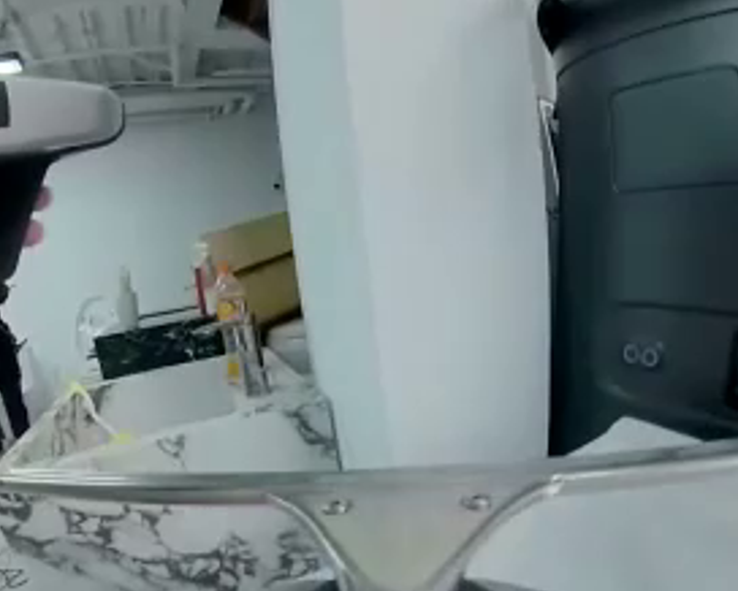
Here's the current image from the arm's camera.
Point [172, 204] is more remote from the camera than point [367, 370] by 298.7 cm.
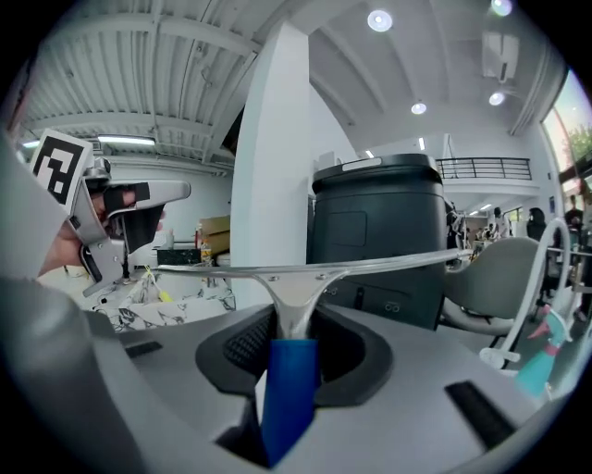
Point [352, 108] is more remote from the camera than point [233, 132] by 153.7 cm.
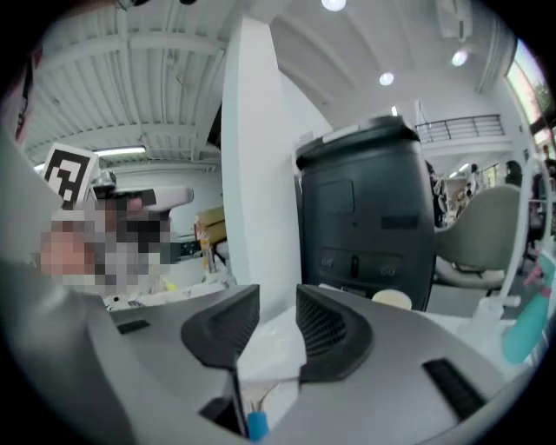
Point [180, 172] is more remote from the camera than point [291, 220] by 243.0 cm.
